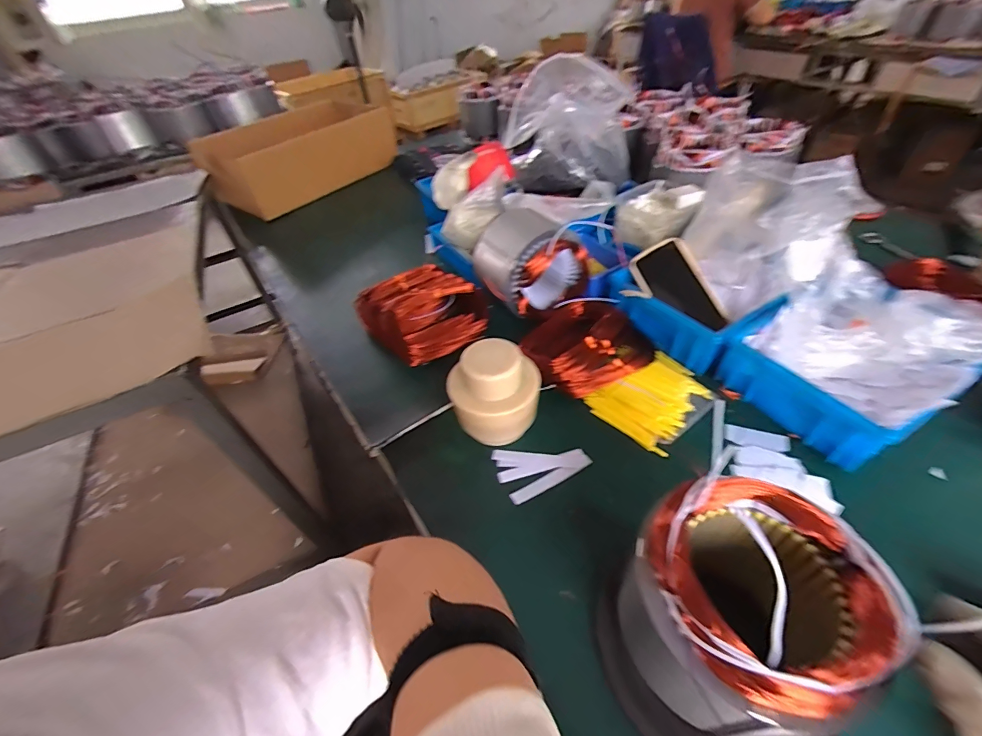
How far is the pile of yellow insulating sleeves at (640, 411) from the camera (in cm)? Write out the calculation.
Edge pixels: (590, 393), (667, 455)
Real span ≈ 13.7 cm
Span in the image = √((667 - 590)² + (455 - 393)²) = 99 px
Focal length ≈ 410 px
Distance = focal length × real span / span in the image = 410 × 13.7 / 99 = 56.7 cm
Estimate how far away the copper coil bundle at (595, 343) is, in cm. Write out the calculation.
Edge pixels: (543, 382), (632, 324)
Real span ≈ 16.3 cm
Span in the image = √((632 - 543)² + (382 - 324)²) = 106 px
Distance = focal length × real span / span in the image = 410 × 16.3 / 106 = 63.0 cm
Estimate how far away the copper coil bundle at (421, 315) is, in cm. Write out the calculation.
Edge pixels: (369, 336), (480, 288)
Real span ≈ 20.9 cm
Span in the image = √((480 - 369)² + (336 - 288)²) = 121 px
Distance = focal length × real span / span in the image = 410 × 20.9 / 121 = 70.8 cm
